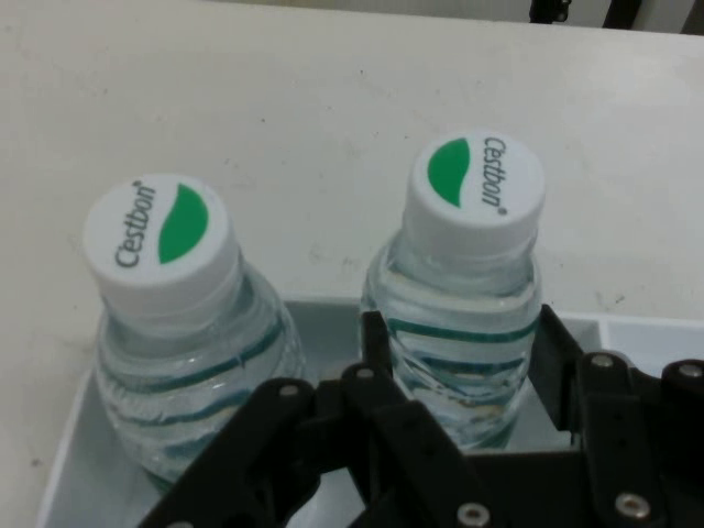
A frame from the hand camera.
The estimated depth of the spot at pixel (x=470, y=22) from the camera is 53.8 cm.
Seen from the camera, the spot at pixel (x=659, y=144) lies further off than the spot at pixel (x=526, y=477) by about 34.0 cm.
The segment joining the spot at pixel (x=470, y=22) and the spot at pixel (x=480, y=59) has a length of 5.0 cm.
